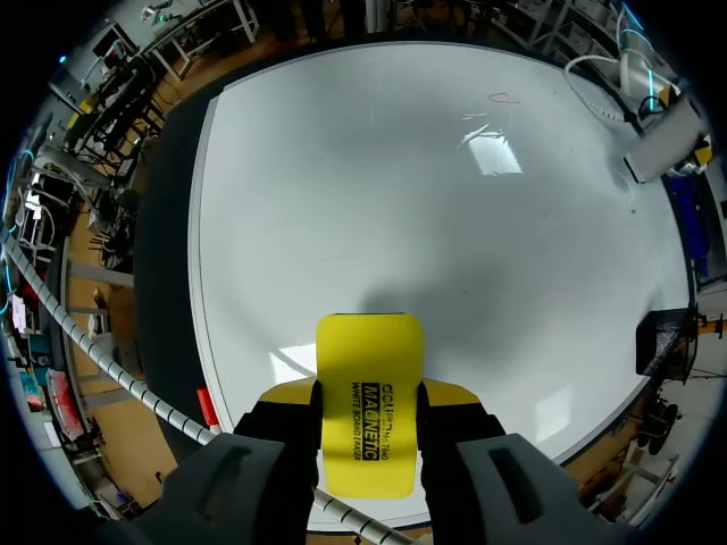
1. In this picture, how far from the camera is pixel (451,360)?
Around 6.4in.
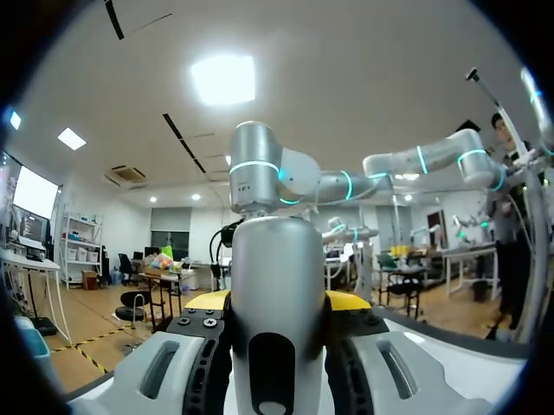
2. In this picture, how far from the camera is pixel (212,87)?
Around 56.8in.
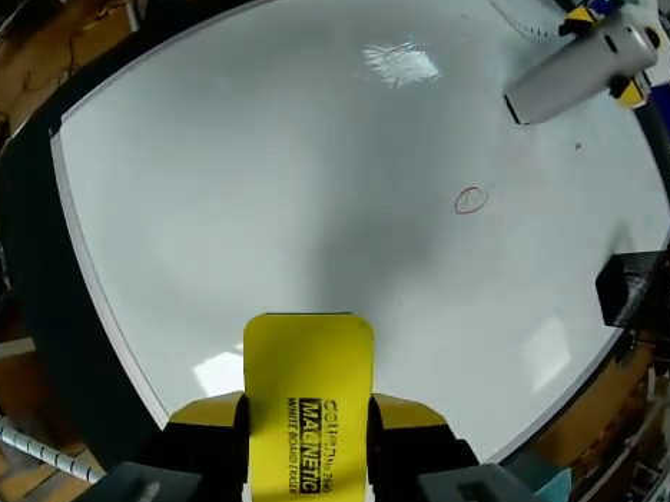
3. In this picture, how far from the camera is pixel (431,368)?
Around 9.3in.
